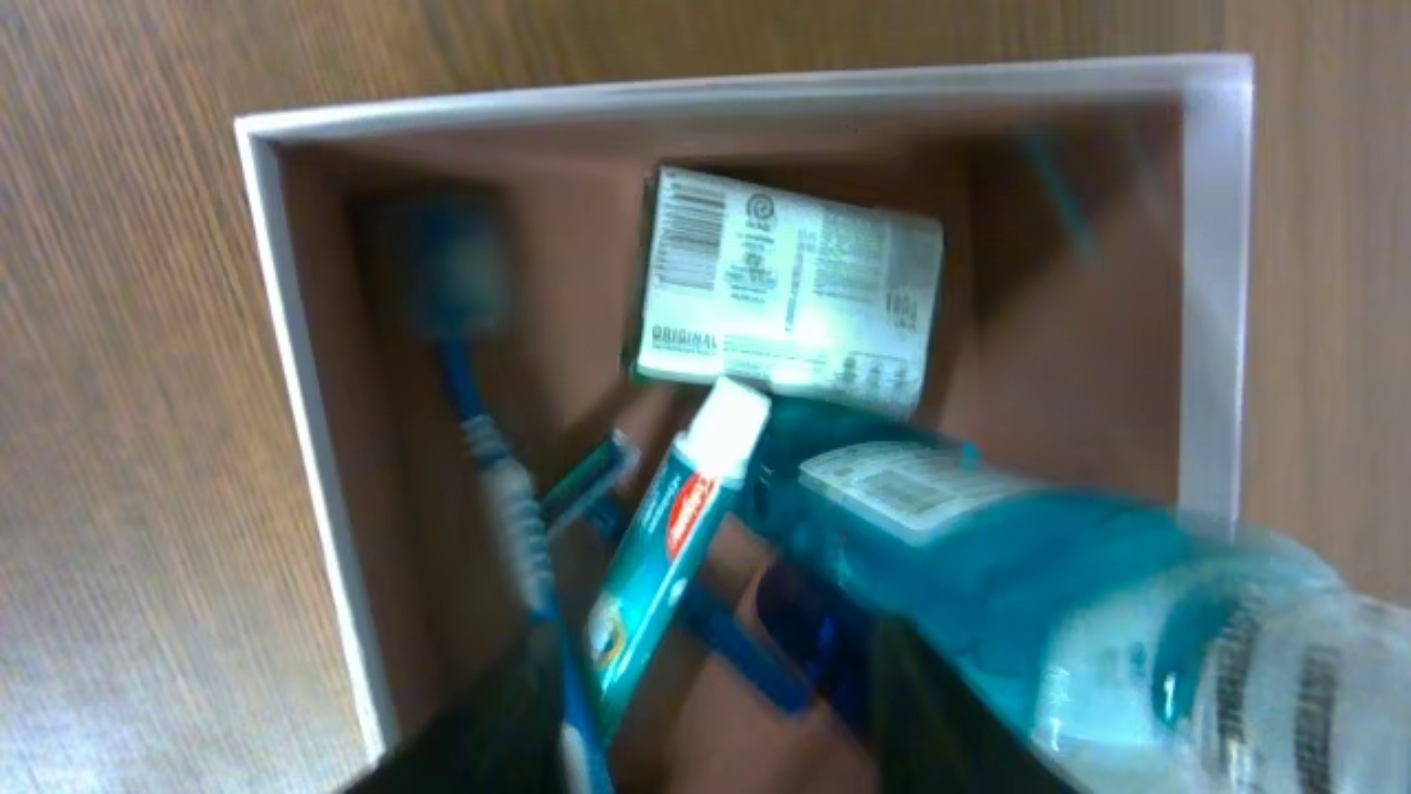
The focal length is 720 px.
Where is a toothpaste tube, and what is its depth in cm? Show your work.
Location: (697, 481)
Endpoints: (595, 680), (746, 388)
Span in the image = √((746 - 595)² + (680 - 388)²) = 329 px
Real span ≈ 8.7 cm
Depth = focal length × real span / span in the image = 720 × 8.7 / 329 = 19.0 cm
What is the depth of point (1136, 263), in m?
0.181
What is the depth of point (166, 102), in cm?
17.2
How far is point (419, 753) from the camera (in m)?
0.061
